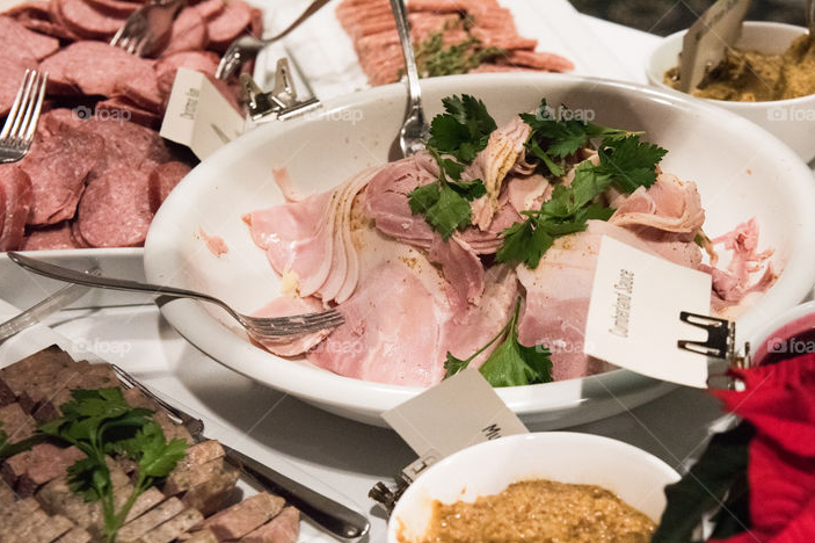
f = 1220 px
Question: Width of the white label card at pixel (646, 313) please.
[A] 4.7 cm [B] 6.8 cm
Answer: [B]

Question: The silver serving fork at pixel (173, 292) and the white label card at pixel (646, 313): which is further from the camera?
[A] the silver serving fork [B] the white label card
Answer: [A]

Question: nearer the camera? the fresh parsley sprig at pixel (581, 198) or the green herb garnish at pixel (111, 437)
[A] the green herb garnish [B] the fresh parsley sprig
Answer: [A]

